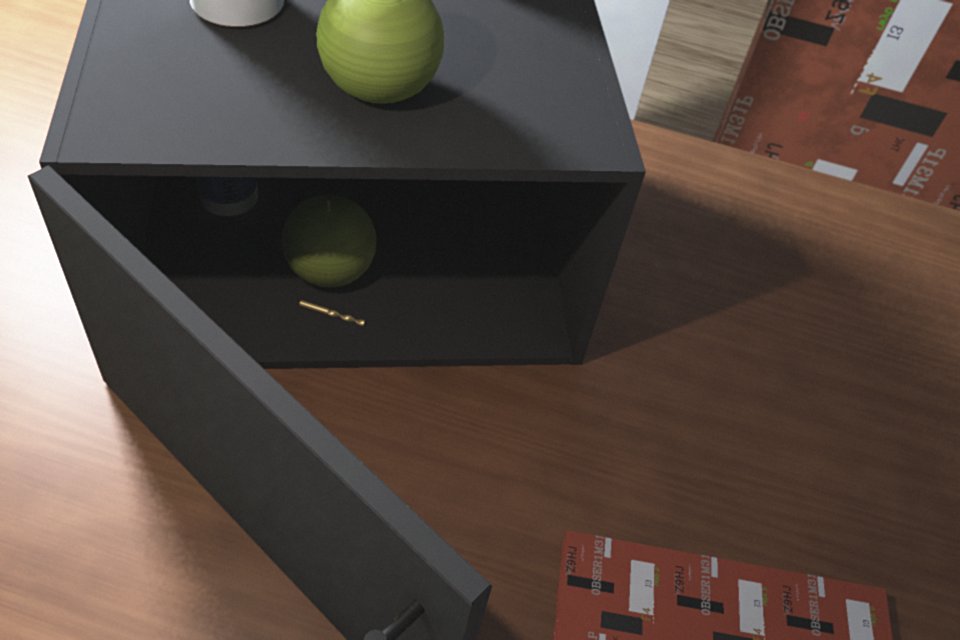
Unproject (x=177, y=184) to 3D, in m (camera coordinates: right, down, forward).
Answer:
(-0.276, -0.124, 0.838)

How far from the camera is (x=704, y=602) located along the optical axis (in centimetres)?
63.8

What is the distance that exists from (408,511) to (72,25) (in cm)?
79.1

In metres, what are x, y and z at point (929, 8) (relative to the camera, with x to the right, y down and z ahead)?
(0.735, -0.509, 1.501)

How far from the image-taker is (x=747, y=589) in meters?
0.65

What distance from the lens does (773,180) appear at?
94.6 cm

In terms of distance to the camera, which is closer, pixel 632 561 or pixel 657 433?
pixel 632 561

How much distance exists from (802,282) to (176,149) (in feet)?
1.88

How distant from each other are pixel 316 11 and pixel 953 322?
0.63 meters

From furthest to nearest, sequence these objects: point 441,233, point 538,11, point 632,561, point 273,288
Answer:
point 441,233 > point 273,288 > point 538,11 > point 632,561

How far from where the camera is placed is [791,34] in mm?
1603

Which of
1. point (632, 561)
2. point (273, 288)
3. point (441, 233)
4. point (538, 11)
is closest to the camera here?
point (632, 561)

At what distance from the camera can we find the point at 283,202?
838mm

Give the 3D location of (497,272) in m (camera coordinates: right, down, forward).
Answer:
(0.015, -0.042, 0.813)

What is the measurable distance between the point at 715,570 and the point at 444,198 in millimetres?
412

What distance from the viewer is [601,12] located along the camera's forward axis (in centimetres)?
150.8

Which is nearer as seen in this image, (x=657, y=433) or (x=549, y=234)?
(x=657, y=433)

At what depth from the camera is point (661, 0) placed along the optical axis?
4.795ft

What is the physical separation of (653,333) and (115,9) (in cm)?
49.4

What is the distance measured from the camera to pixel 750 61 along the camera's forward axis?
166.3cm

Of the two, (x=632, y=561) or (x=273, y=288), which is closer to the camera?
(x=632, y=561)

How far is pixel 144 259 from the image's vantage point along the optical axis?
20.13 inches

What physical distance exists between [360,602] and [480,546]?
144 millimetres
